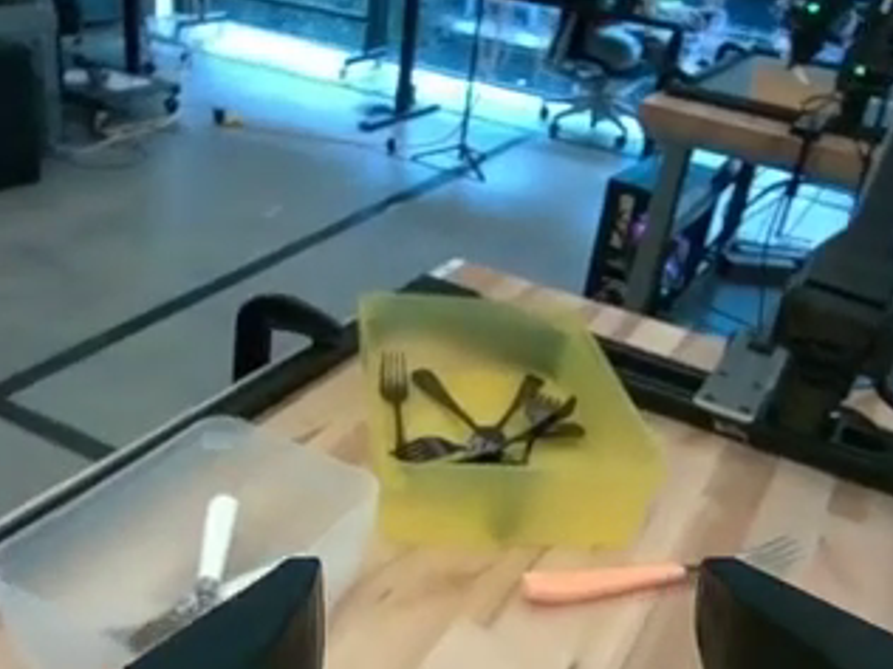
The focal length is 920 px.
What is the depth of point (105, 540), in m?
0.51
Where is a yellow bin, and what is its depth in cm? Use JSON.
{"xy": [566, 501], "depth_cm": 58.3}
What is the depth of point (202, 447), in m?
0.57
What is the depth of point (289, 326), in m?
0.77
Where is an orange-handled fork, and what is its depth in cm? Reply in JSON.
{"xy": [552, 585], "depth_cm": 55.5}
